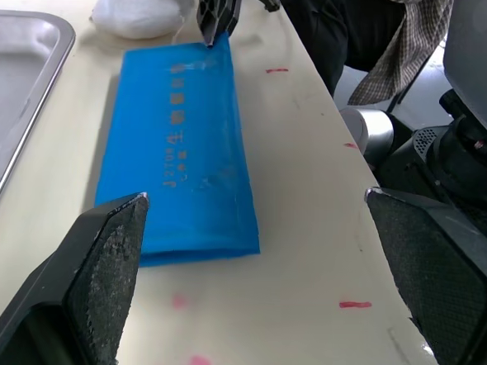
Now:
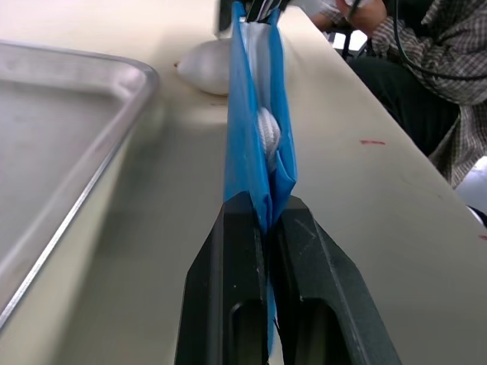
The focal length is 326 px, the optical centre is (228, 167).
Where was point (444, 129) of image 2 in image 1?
[391, 30]
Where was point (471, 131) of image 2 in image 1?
[418, 30]
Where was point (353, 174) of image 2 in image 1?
[253, 103]
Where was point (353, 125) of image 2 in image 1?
[262, 54]
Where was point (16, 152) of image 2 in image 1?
out of view
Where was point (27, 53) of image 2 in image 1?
out of view
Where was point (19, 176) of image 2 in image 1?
out of view
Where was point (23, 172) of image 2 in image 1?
out of view
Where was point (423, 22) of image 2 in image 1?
out of view
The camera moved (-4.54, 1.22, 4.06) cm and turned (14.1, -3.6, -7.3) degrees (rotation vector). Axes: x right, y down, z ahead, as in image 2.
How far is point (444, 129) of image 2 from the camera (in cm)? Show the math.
Match in image 1: (391, 30)
Lens distortion: small
Corrected for the turn = (391, 30) rotated by (-14.1, 3.6, 7.3) degrees = (417, 136)
Parallax in x = 417 - 444 = -27 px
Pixels from centre = 417 - 228 = 189 px
Depth = (focal length * move right - pixels from centre * move ahead) / parallax = (326 * (-4.54) - 189 * 4.06) / (-27) = (-1480.04 - 767.34) / (-27) = -2247.38 / (-27) = 83.2 cm
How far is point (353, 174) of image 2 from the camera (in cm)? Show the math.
Match in image 1: (253, 103)
Lens distortion: small
Corrected for the turn = (253, 103) rotated by (-14.1, 3.6, 7.3) degrees = (276, 189)
Parallax in x = 276 - 353 = -77 px
Pixels from centre = 276 - 228 = 48 px
Depth = (focal length * move right - pixels from centre * move ahead) / parallax = (326 * (-4.54) - 48 * 4.06) / (-77) = (-1480.04 - 194.88) / (-77) = -1674.92 / (-77) = 21.8 cm
